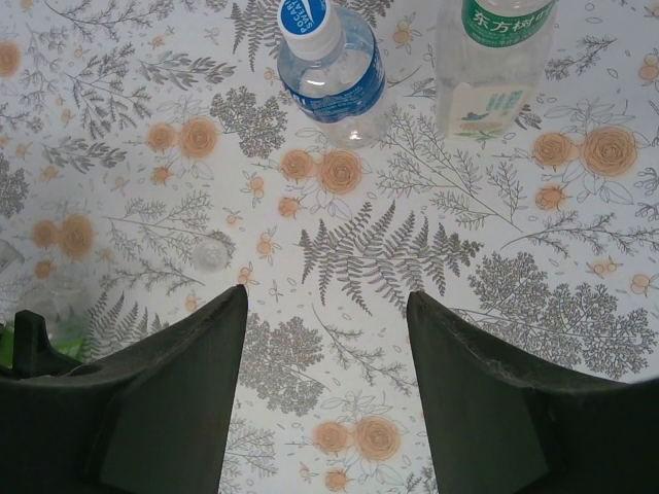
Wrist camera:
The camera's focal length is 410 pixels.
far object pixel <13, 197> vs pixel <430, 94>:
Pixel <13, 197>.
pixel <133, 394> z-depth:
6.4 centimetres.
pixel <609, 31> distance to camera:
31.7 centimetres.
